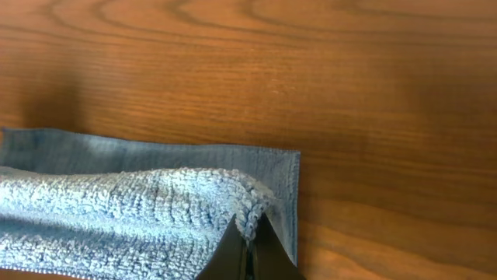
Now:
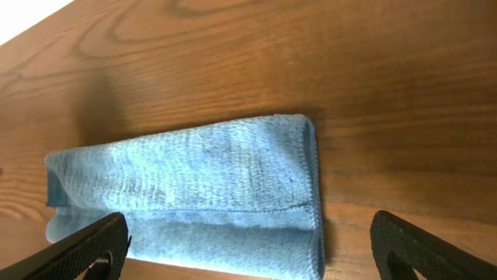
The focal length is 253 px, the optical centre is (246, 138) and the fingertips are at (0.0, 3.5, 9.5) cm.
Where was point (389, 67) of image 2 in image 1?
[352, 117]
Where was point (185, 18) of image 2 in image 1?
[184, 22]
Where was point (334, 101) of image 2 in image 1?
[305, 133]
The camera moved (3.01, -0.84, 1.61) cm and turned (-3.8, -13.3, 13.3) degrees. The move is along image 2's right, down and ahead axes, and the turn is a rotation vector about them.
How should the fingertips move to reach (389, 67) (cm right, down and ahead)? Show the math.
Same point in image 1: (352, 117)
Lens distortion: small
Corrected for the turn = (352, 117) rotated by (3.8, 13.3, -13.3) degrees = (420, 61)
Disparity in x = 420 - 389 = 31 px
Pixels from centre = 420 - 246 = 174 px
Depth = (focal length * move right - pixels from centre * move ahead) / disparity = (253 * 3.01 - 174 * 1.61) / 31 = (761.53 - 280.14) / 31 = 481.39 / 31 = 15.5 cm
Right of the camera = (x - centre x) * depth / focal length = (389 - 246) * 15.5 / 253 = 8.8 cm
Down from the camera = (y - centre y) * depth / focal length = (67 - 138) * 15.5 / 253 = -4.3 cm
Offset = (right, down, depth) - fingertips = (8.8, -4.3, 15.5) - (0.0, 3.5, 9.5) = (8.8, -7.8, 6.0) cm
Between the fingers? no
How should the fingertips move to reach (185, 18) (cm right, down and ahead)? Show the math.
Same point in image 1: (184, 22)
Lens distortion: small
Corrected for the turn = (184, 22) rotated by (3.8, 13.3, -13.3) degrees = (216, 17)
Disparity in x = 216 - 185 = 31 px
Pixels from centre = 216 - 246 = -30 px
Depth = (focal length * move right - pixels from centre * move ahead) / disparity = (253 * 3.01 - (-30) * 1.61) / 31 = (761.53 - (-48.3)) / 31 = 809.83 / 31 = 26.1 cm
Right of the camera = (x - centre x) * depth / focal length = (185 - 246) * 26.1 / 253 = -6.3 cm
Down from the camera = (y - centre y) * depth / focal length = (18 - 138) * 26.1 / 253 = -12.4 cm
Offset = (right, down, depth) - fingertips = (-6.3, -12.4, 26.1) - (0.0, 3.5, 9.5) = (-6.3, -15.9, 16.6) cm
Between the fingers? no
